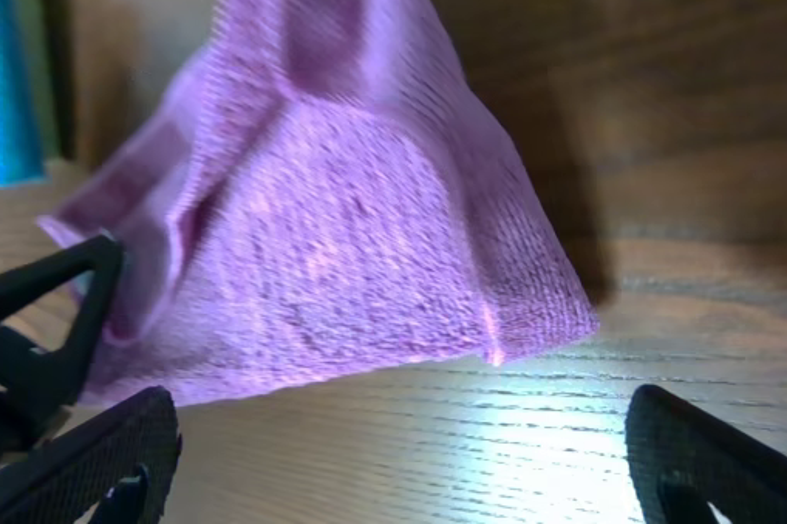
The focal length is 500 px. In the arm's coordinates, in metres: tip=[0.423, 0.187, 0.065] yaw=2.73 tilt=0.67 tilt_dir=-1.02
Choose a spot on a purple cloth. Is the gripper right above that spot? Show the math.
Purple cloth: at (314, 201)
Going straight down, the gripper lands at: (501, 358)
Gap right in the picture ~ -0.078 m
Gap up in the picture ~ 0.044 m
Picture right, in the arm's axes = (cos(yaw), sin(yaw)) = (cos(2.73), sin(2.73)) = (-0.916, 0.400)
Picture up, in the arm's axes = (-sin(yaw), cos(yaw)) = (-0.400, -0.916)
Move = gap right * picture right + gap up * picture up = -0.078 * (-0.916, 0.400) + 0.044 * (-0.400, -0.916) = (0.054, -0.072) m
Target = tip + move = (0.423, 0.187) + (0.054, -0.072) = (0.477, 0.115) m
Length of the move = sqrt(0.054**2 + (-0.072)**2) = 0.090 m
Lined up (within 0.02 m)? 0.090 >= 0.02, so no
